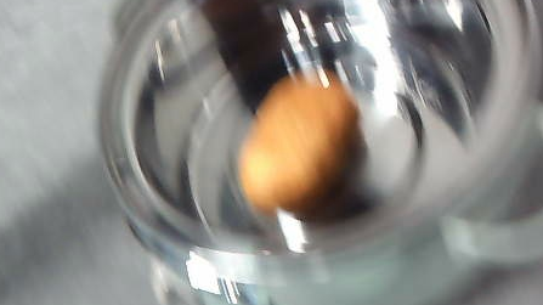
<question>how long is the orange-brown potato
(in cm) No need to be exact. Don't use digits.</question>
<answer>Nine centimetres</answer>
<question>Planning a pinch grasp on the orange-brown potato: how wide is it, in cm? No need to be exact. Don't use digits.</question>
<answer>Six centimetres</answer>
<question>what depth is the orange-brown potato at
(in cm) No need to be exact. Don't use digits.</question>
<answer>Thirty-two centimetres</answer>
